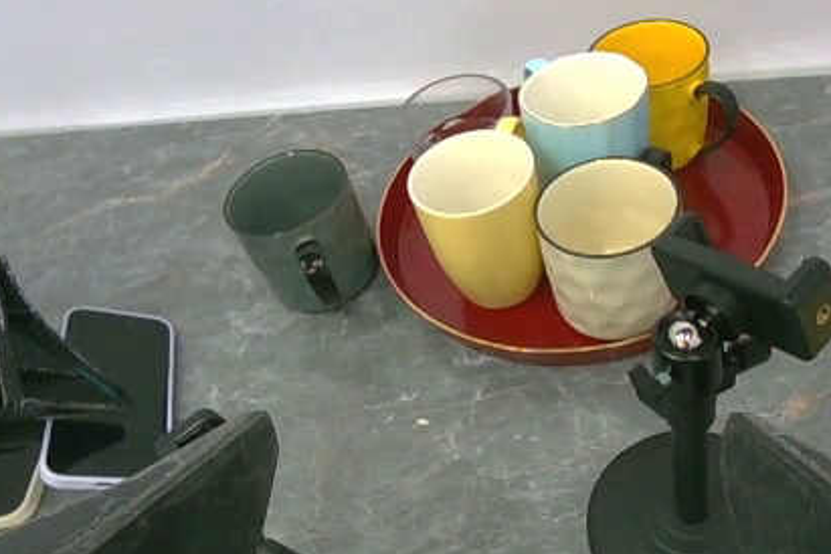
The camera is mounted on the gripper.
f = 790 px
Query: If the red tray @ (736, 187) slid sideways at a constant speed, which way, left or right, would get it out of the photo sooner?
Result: Right.
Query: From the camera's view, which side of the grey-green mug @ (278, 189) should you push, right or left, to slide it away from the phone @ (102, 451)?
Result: Left.
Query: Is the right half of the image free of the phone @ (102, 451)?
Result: Yes.
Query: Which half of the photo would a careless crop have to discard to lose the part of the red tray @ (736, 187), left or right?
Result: Right.
